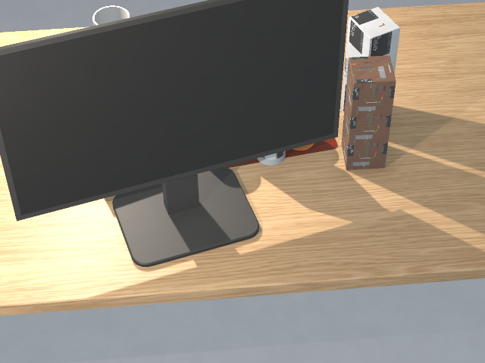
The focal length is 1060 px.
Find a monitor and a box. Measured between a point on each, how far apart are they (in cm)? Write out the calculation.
Monitor: at (169, 115), depth: about 161.6 cm
Box: at (367, 112), depth: about 177.2 cm
Difference across the image: about 32.0 cm
Depth difference = 177.2 - 161.6 = 15.6 cm
Straight-line distance = sqrt(difference across the image^2 + depth difference^2) = sqrt(32.0^2 + 15.6^2) = 35.6 cm
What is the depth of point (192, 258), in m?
1.739
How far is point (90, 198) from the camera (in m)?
1.685
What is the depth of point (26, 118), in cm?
152.3
